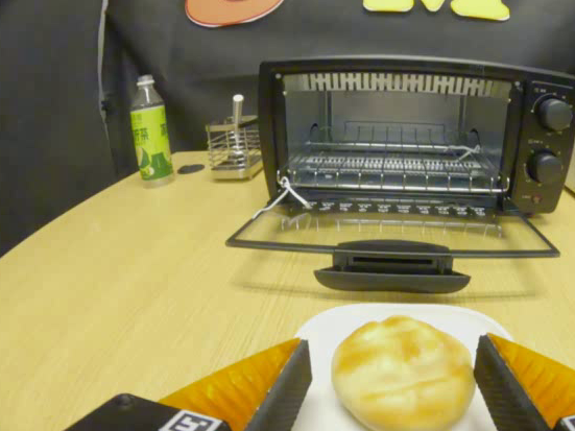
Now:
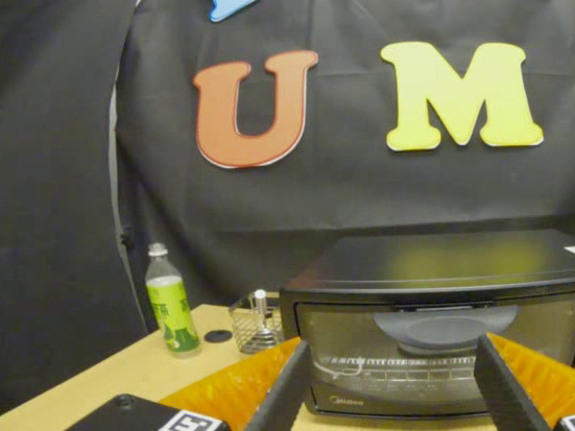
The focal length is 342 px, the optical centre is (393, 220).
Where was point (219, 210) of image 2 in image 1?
[200, 65]
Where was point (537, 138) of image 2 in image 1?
[504, 15]
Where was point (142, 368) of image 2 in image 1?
[114, 207]
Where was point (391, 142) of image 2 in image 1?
[367, 3]
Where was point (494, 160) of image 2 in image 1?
[461, 28]
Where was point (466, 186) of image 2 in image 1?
[434, 43]
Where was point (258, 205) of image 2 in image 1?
[237, 58]
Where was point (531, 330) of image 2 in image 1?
[472, 106]
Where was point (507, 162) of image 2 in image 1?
[474, 31]
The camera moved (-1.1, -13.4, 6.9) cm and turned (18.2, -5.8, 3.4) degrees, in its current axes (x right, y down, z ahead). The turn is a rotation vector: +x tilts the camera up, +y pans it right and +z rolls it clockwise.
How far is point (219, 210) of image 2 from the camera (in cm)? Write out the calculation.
In image 1: (200, 65)
Lens distortion: too large to triangulate
Depth ≈ 66.3 cm
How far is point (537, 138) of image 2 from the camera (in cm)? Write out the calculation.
In image 1: (504, 15)
Lens distortion: too large to triangulate
Depth ≈ 65.9 cm
